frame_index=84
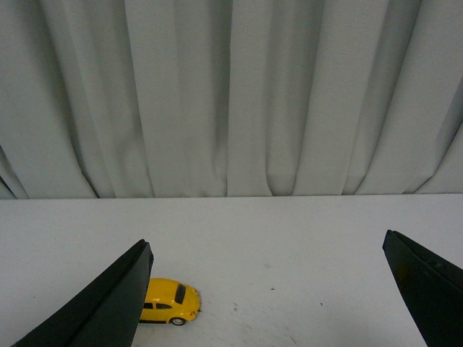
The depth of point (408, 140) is 49.1 cm.
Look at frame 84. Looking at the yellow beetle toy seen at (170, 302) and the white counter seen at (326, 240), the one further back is the white counter.
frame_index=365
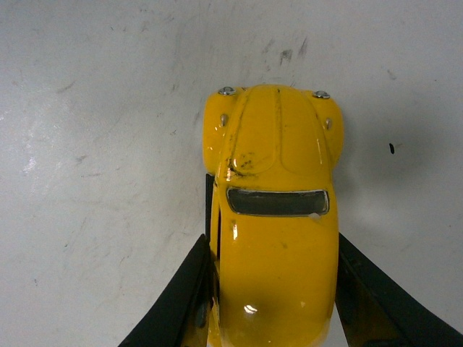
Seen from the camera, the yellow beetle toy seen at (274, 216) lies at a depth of 7.9 cm.
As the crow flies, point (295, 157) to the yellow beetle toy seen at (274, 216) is 1.9 cm.
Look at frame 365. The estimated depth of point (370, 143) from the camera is 11.8 cm.
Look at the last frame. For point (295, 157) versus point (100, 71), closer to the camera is point (295, 157).
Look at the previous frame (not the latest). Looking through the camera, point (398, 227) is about 50.8 cm away.
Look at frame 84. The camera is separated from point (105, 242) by 48.3 cm.
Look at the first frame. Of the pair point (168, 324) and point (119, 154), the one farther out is point (119, 154).
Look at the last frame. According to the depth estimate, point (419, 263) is 12.9 cm from the camera.
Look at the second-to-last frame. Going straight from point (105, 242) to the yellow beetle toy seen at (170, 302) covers 20.6 cm.
